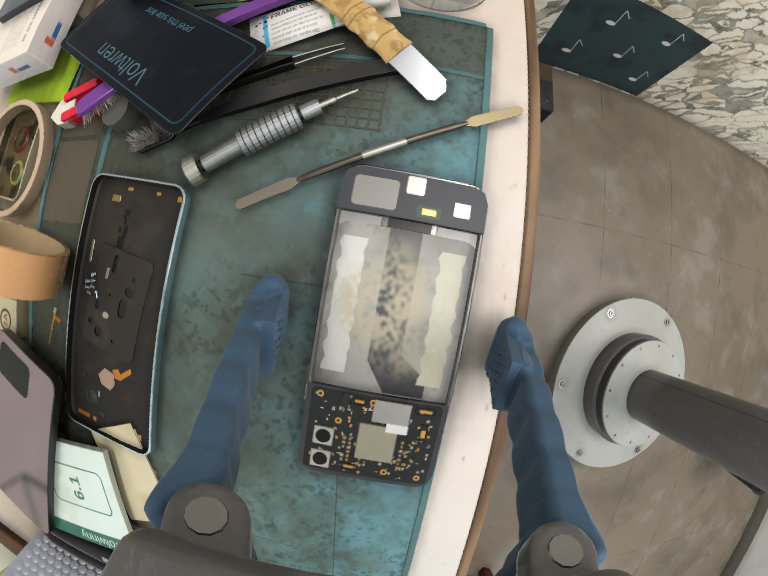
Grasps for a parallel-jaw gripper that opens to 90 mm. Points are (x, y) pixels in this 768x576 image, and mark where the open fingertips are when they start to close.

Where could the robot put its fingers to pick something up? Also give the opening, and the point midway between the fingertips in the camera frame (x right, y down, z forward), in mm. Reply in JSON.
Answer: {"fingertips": [[262, 107], [283, 163]], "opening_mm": 37, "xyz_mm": [-59, -82, 179]}

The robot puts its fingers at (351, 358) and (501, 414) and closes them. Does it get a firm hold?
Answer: No

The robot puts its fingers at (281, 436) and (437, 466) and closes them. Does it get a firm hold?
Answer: No

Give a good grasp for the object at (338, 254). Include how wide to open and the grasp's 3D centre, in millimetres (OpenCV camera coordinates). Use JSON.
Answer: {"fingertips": [[300, 320], [473, 349]], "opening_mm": 90, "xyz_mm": [2, 24, 186]}

